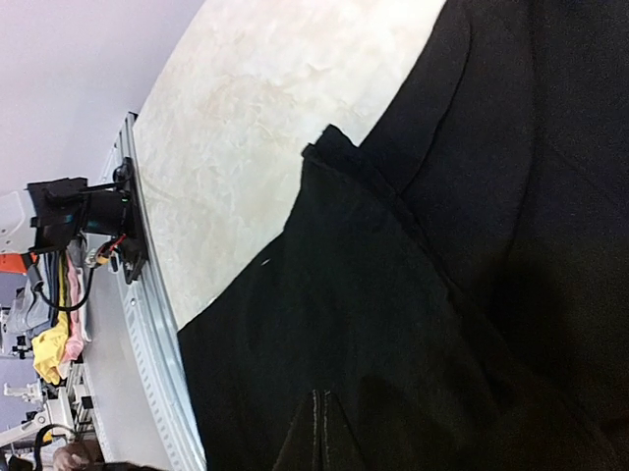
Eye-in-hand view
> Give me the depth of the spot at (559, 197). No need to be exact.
~117 mm
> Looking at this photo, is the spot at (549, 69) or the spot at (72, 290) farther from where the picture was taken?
the spot at (72, 290)
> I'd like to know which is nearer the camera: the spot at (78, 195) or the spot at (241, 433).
the spot at (241, 433)
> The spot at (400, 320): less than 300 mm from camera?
yes
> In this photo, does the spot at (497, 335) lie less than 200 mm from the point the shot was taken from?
yes
